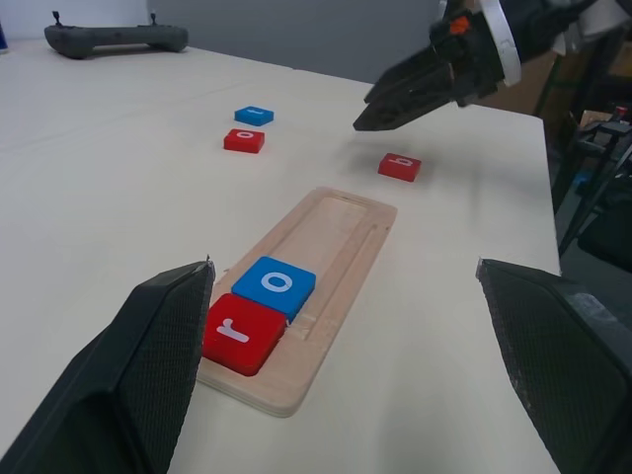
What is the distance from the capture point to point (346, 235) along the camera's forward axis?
230mm

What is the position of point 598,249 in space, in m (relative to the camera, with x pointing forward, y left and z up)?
(0.976, -0.713, -0.025)

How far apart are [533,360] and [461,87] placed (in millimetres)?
242

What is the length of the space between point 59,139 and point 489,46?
326 millimetres

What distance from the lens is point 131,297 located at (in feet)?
0.245

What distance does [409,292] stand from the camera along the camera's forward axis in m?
0.199

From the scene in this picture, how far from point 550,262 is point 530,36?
14.6cm

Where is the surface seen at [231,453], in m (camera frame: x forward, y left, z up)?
(0.122, 0.027, -0.068)

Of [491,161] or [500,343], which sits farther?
[491,161]

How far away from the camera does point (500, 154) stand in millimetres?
400

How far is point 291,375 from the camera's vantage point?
0.471ft

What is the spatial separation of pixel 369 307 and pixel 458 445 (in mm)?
70

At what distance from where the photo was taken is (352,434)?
13.3 cm

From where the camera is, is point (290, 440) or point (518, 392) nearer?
point (518, 392)

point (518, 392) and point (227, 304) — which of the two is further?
point (227, 304)

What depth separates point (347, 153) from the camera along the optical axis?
1.156ft

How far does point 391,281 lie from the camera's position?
0.671 ft

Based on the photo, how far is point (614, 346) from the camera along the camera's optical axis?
0.203 ft

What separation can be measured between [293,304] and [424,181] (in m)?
0.196

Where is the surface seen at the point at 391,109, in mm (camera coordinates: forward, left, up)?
(296, -57, 99)

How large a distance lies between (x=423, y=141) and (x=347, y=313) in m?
0.282

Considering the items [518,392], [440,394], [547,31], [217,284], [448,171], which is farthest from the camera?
[448,171]

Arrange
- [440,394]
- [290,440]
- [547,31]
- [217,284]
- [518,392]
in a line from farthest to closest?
1. [547,31]
2. [217,284]
3. [440,394]
4. [290,440]
5. [518,392]
